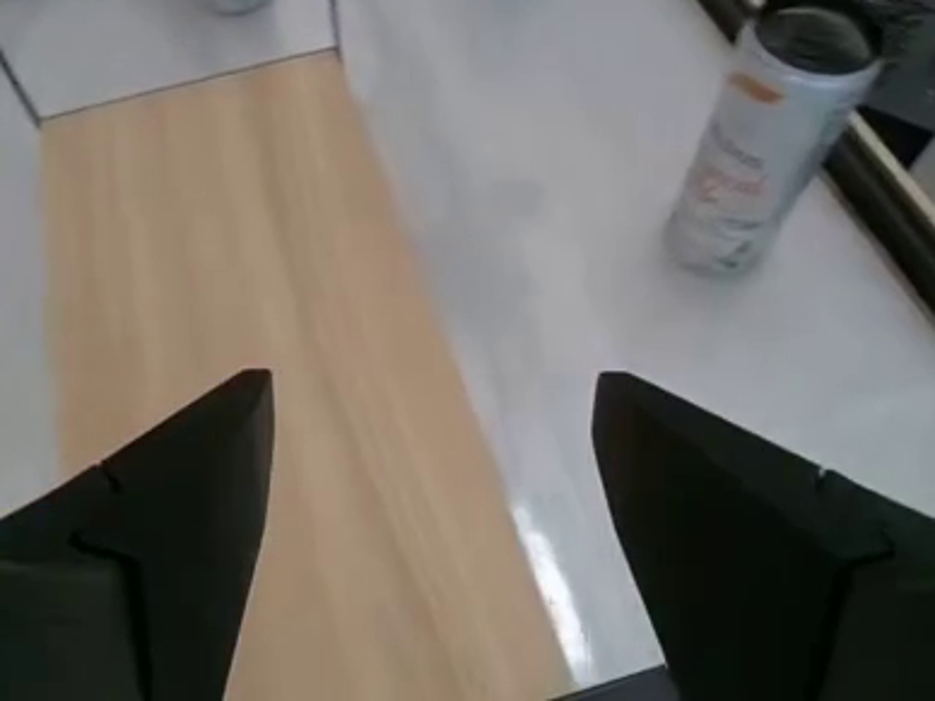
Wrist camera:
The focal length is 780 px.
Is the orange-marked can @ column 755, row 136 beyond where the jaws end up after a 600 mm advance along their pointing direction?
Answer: no
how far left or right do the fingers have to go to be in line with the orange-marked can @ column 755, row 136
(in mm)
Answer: 174 mm right, approximately.
